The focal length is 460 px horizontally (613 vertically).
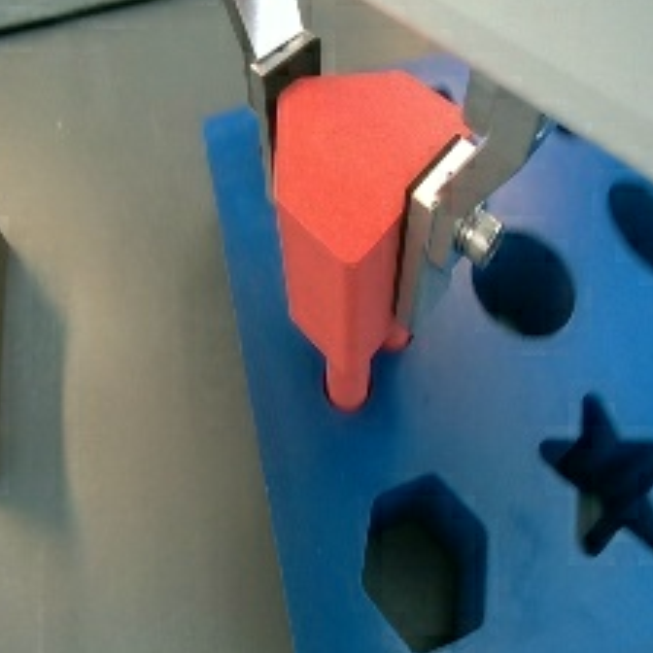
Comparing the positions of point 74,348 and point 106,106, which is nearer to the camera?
point 74,348

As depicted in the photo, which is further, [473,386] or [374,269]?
[473,386]

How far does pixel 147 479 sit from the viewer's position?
0.210m

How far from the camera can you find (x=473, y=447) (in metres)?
0.161

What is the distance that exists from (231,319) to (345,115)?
135 millimetres

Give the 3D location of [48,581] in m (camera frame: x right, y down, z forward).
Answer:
(-0.119, 0.082, 0.192)

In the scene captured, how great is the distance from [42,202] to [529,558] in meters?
0.302

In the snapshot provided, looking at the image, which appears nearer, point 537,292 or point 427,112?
point 427,112

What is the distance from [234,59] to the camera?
336 millimetres

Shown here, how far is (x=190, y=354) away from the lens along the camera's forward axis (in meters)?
0.236

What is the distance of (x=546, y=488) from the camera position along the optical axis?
155mm

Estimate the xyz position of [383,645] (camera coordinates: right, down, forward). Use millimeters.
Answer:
(17, 73, 136)

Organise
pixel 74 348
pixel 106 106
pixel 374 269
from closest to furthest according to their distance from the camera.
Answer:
pixel 374 269
pixel 74 348
pixel 106 106

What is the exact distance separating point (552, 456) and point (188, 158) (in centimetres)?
24.6

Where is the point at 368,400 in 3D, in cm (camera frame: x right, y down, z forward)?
(1.6, 2.1, 17.0)

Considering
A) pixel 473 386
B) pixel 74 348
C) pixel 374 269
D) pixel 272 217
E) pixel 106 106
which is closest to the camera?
pixel 374 269

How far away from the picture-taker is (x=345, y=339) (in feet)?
0.417

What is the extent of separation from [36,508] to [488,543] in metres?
0.194

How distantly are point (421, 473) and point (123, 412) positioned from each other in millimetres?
149

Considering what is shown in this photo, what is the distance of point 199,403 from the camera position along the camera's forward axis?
225 millimetres

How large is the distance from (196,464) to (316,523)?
8.3cm

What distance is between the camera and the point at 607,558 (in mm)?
145

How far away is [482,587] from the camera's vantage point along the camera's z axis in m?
0.146
